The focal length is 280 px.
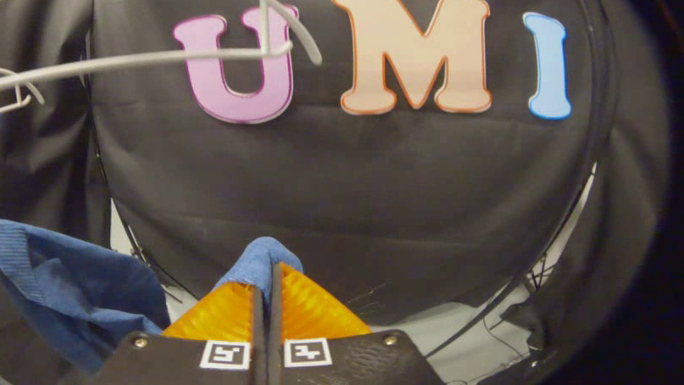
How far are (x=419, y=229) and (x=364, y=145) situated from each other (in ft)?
0.98

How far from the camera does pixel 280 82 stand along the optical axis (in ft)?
1.67

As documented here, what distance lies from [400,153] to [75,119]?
2.777 feet

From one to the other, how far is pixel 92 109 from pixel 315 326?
2.762 feet

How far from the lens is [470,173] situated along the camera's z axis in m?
0.60

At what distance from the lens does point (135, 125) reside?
54.0 centimetres

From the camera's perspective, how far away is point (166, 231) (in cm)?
74.1

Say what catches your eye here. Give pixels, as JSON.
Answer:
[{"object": "pale floor", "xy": [483, 353]}, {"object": "blue garment", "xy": [77, 286]}]

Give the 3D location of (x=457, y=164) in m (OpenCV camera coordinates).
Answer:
(0.276, -0.062, 0.594)

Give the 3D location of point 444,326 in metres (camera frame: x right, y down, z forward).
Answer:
(0.567, 0.759, 1.134)

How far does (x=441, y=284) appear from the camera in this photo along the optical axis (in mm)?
840

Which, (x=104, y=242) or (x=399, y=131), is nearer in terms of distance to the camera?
(x=399, y=131)

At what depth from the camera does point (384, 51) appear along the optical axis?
18.04 inches

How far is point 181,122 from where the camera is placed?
0.55 m

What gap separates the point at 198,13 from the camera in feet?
1.32

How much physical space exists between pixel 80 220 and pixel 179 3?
2.499 feet

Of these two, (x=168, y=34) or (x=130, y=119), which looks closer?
(x=168, y=34)

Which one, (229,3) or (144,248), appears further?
(144,248)
